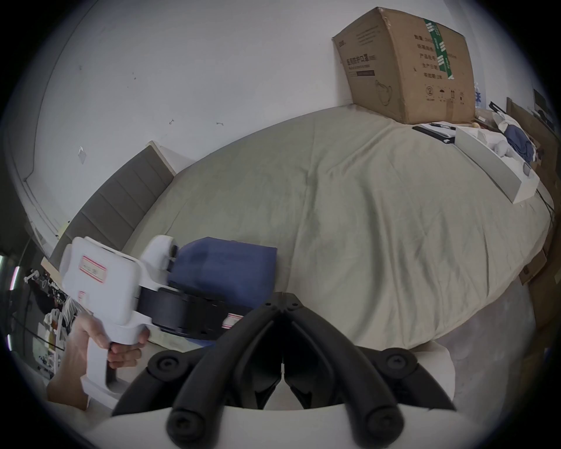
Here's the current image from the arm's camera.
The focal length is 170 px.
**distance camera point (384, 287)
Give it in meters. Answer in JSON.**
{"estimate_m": 0.173}

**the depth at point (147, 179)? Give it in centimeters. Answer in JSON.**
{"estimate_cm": 91.6}

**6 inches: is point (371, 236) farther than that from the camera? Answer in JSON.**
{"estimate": true}

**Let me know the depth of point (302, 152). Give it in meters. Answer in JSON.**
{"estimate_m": 0.495}

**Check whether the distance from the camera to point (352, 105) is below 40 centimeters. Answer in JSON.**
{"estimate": false}

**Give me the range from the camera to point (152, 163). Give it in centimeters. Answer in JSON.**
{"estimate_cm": 97.2}

